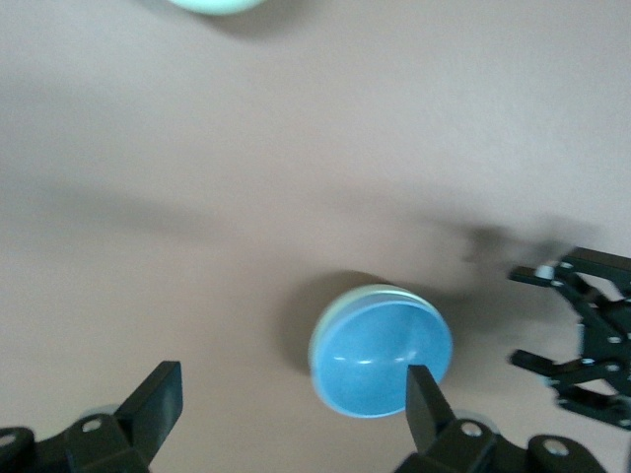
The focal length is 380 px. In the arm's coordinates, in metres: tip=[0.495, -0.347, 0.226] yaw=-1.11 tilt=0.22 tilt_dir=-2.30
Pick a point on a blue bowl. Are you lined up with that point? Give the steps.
Blue bowl: at (378, 329)
Where the gripper would land: (288, 238)
Error right in the picture: about 0.088 m
Error up in the picture: about -0.097 m
Picture right, in the arm's axes = (cos(yaw), sin(yaw)) = (cos(-1.11), sin(-1.11)) = (0.445, -0.896)
Picture up, in the arm's axes = (-sin(yaw), cos(yaw)) = (0.896, 0.445)
Move = error right * picture right + error up * picture up = 0.088 * (0.445, -0.896) + (-0.097) * (0.896, 0.445) = (-0.048, -0.122) m
New position = tip + move = (0.495, -0.347) + (-0.048, -0.122) = (0.447, -0.469) m
Distance to move = sqrt((-0.048)^2 + (-0.122)^2) = 0.131 m
Lined up (within 0.02 m)? 0.131 >= 0.02, so no
